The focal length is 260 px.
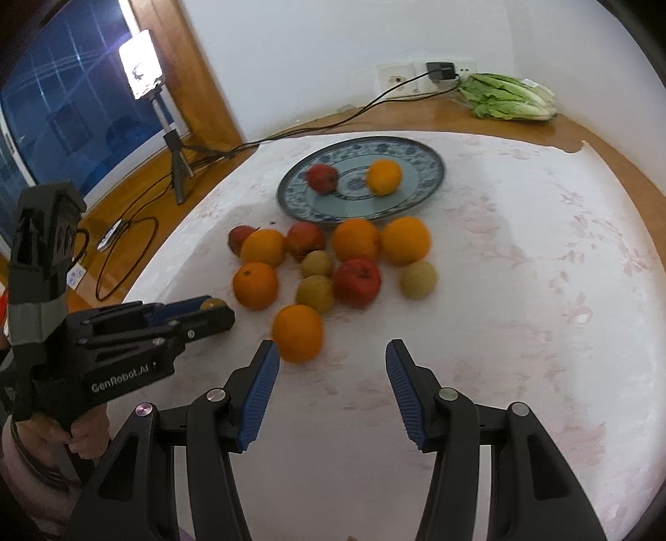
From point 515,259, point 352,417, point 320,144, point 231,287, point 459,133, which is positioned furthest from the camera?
point 320,144

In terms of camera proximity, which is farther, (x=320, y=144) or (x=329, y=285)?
(x=320, y=144)

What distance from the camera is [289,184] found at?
27.2 cm

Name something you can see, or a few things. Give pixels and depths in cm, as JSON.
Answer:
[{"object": "small tripod", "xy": [175, 143], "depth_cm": 38.1}, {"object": "blue-patterned plate", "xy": [431, 167], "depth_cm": 23.1}]

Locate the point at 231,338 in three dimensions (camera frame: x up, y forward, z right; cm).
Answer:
(-4.4, 17.9, -7.7)

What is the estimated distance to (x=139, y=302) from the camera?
6.40 inches

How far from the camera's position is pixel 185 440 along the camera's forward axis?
0.060 metres

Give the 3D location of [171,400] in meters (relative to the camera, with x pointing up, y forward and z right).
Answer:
(-0.095, 0.156, -0.127)

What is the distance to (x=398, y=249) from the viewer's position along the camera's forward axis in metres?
0.165

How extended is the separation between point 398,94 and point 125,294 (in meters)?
0.649

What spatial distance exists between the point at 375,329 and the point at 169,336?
12.4 cm

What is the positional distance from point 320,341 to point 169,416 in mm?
95

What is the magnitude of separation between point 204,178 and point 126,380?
471 millimetres

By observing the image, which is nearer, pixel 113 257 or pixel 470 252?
pixel 470 252

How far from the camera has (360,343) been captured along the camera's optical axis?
0.505 feet

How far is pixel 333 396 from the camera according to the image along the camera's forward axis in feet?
0.450

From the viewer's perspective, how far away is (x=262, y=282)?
0.174 m

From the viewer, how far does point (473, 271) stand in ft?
0.534
